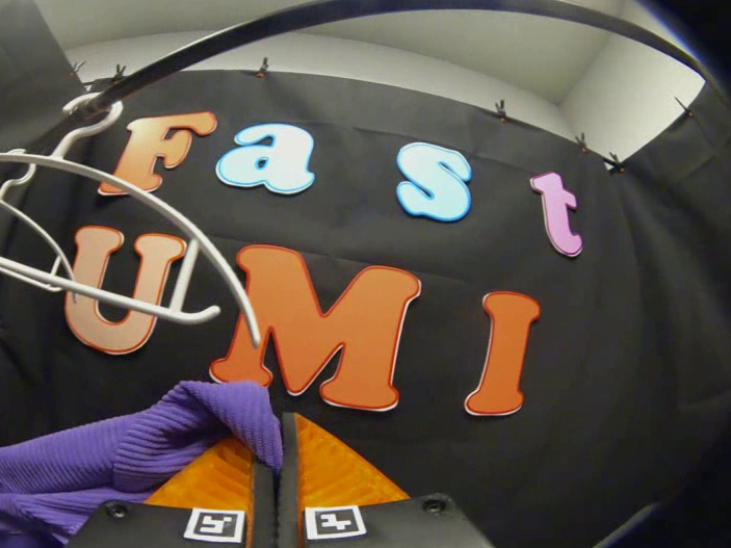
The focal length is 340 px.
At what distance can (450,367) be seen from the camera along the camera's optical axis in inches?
24.77

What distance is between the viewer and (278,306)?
617 millimetres

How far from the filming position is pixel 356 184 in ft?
2.502

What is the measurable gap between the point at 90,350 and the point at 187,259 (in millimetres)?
581

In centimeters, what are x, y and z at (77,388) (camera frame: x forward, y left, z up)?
(46.8, 58.7, -29.2)

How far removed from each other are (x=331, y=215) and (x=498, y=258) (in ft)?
1.319

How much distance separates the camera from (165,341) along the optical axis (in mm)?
548

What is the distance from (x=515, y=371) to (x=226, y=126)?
100.9 cm

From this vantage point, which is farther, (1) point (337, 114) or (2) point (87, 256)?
(1) point (337, 114)

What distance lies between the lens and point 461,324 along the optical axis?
66.5 cm

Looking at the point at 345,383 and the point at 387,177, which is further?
the point at 387,177

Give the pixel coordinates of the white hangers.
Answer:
(60, 233)

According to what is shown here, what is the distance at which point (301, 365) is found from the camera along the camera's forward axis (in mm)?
582

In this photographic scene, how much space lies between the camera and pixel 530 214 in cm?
80.6

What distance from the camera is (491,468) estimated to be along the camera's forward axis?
1.838 ft

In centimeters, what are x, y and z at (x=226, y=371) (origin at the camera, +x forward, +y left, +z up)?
(54.9, 24.7, -20.9)

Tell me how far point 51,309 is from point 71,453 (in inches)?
30.31
